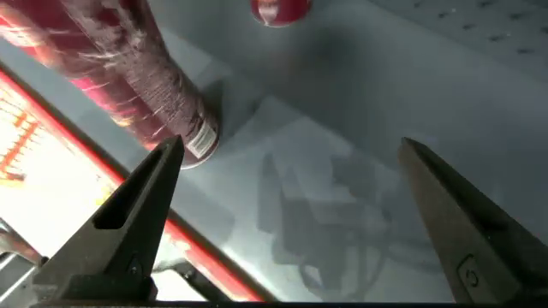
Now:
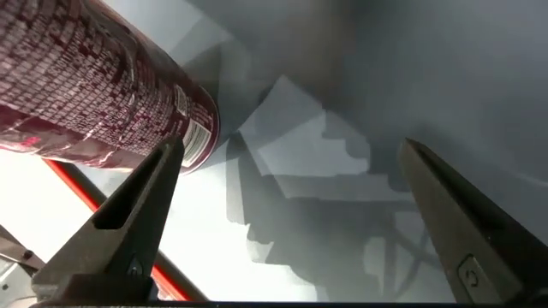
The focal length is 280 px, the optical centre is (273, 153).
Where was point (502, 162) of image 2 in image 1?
[409, 134]
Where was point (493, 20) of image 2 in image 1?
[396, 45]
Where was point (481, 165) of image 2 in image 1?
[395, 136]
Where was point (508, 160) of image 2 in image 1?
[413, 132]
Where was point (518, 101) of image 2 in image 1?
[416, 94]
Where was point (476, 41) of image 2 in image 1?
[386, 58]
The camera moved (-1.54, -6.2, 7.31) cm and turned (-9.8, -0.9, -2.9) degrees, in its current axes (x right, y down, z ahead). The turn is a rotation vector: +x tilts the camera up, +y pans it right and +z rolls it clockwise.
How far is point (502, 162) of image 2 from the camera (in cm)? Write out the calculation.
Same point in image 1: (409, 134)
Lens distortion: small
Corrected for the turn = (409, 134) rotated by (9.8, 0.9, 2.9) degrees = (420, 92)
Disparity in x = 420 - 502 = -82 px
Pixels from centre = 420 - 273 = 147 px
Depth = (focal length · move right - pixels from centre · move ahead) / disparity = (280 · (-1.54) - 147 · 7.31) / (-82) = (-431.2 - 1074.57) / (-82) = -1505.77 / (-82) = 18.4 cm
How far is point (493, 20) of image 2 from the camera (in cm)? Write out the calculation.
Same point in image 1: (396, 45)
Lens distortion: small
Corrected for the turn = (396, 45) rotated by (9.8, 0.9, 2.9) degrees = (419, -8)
Disparity in x = 419 - 493 = -74 px
Pixels from centre = 419 - 273 = 146 px
Depth = (focal length · move right - pixels from centre · move ahead) / disparity = (280 · (-1.54) - 146 · 7.31) / (-74) = (-431.2 - 1067.26) / (-74) = -1498.46 / (-74) = 20.2 cm
